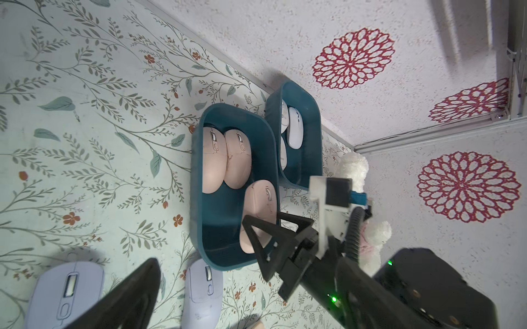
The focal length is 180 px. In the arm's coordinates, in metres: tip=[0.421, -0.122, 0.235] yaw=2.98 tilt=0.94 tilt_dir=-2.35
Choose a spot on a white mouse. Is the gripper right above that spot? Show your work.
White mouse: pixel (295, 129)
Where the gripper would land: (154, 232)
Offset right in the image ≈ 0.320 m
Offset up in the image ≈ 0.231 m
Image right, in the arm's axes = (cos(yaw), sin(yaw)) = (cos(2.98), sin(2.98)) = (-0.987, 0.161)
Image up, in the arm's axes = (-sin(yaw), cos(yaw)) = (-0.161, -0.987)
Move = offset right × image right + offset up × image up = 0.320 × (-0.987, 0.161) + 0.231 × (-0.161, -0.987) = (-0.353, -0.176) m
Goal = tip + move = (0.421, -0.122) + (-0.353, -0.176) = (0.068, -0.298) m
Length of the move = √((-0.353)² + (-0.176)²) = 0.394 m
Lined up (within 0.02 m)? 0.394 ≥ 0.02, so no
